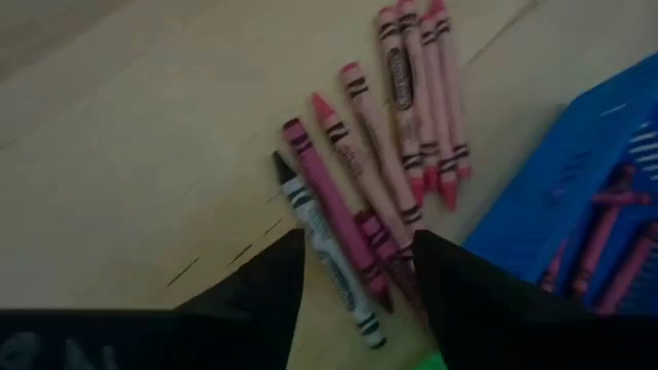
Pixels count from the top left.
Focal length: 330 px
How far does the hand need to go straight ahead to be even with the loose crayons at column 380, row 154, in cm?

4.7

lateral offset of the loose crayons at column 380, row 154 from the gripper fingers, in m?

right 0.012

